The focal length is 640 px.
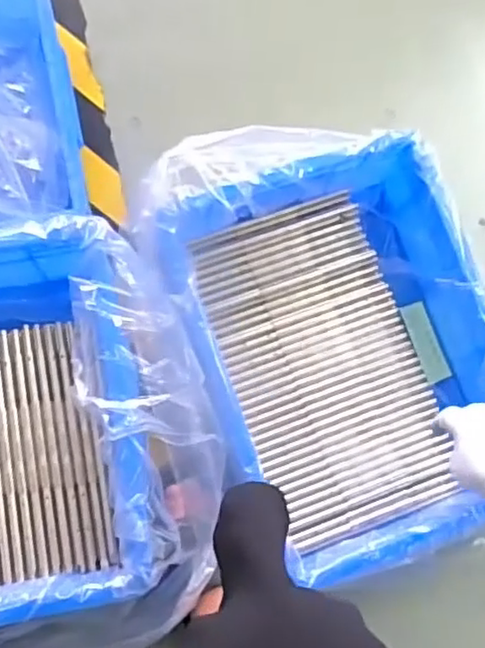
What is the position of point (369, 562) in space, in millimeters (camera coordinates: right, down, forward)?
(121, 226, 601)

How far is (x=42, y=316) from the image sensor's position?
62.4cm

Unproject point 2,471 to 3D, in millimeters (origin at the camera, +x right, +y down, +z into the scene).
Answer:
(-206, 126, 545)

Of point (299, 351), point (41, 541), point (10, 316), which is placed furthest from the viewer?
point (299, 351)

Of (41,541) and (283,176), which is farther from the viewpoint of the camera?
(283,176)

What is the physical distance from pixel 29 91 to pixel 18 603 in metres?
0.526

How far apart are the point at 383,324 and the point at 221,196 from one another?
0.760ft

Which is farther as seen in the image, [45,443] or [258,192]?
[258,192]

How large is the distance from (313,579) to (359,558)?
50 mm

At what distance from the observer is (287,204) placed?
2.383ft

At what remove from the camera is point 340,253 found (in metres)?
0.747

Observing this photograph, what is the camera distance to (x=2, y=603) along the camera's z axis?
48.2cm

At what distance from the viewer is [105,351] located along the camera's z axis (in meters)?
0.522

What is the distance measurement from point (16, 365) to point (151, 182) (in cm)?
22.7

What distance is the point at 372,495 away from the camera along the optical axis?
2.263 ft

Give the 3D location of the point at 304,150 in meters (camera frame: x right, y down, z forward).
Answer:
(0.067, -0.185, 0.705)

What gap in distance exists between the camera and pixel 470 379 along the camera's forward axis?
73.1cm

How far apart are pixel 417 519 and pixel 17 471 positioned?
0.394m

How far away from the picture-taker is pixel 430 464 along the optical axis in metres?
0.688

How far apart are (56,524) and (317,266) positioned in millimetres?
396

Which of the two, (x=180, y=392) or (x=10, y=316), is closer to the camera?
(x=180, y=392)

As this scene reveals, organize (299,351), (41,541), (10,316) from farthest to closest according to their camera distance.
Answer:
(299,351) → (10,316) → (41,541)

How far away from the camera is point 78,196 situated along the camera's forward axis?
2.149 feet
